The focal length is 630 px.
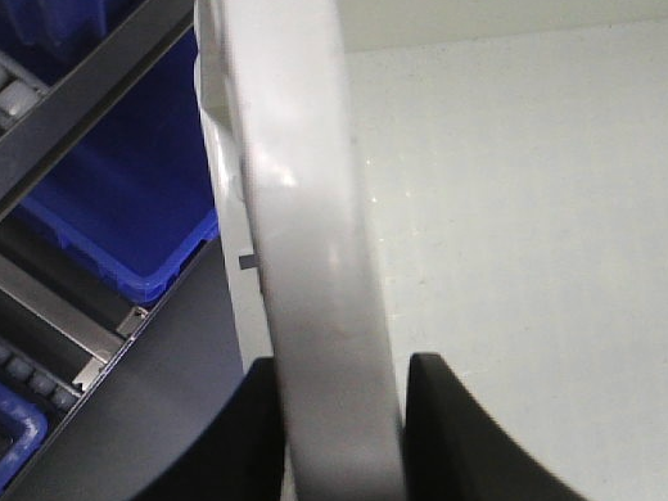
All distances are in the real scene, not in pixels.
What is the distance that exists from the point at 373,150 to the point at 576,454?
0.572 ft

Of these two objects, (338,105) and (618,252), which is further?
(618,252)

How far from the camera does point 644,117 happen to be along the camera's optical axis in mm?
333

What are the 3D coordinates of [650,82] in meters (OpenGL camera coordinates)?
(0.167, 0.089, -0.334)

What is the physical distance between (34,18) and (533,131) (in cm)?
33.2

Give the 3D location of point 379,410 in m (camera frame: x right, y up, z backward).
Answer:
(0.006, -0.022, -0.087)

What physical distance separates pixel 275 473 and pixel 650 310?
282 millimetres

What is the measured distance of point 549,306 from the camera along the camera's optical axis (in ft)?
1.03

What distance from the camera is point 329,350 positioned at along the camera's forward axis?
8.5 centimetres

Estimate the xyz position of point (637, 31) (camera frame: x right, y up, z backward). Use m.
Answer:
(0.160, 0.116, -0.333)

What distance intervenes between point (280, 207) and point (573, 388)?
0.27 metres

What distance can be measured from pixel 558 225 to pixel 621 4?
0.368 ft

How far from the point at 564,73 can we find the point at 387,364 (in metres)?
0.28

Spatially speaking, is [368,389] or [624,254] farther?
[624,254]

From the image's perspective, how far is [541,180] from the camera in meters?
0.32

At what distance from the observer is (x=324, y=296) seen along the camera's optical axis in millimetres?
84

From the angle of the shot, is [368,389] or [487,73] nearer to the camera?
[368,389]

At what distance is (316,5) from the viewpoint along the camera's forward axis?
0.08 metres

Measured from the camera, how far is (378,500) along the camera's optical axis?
0.292ft

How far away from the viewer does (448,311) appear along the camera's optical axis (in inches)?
11.83

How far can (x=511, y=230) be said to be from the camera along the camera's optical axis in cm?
31.2
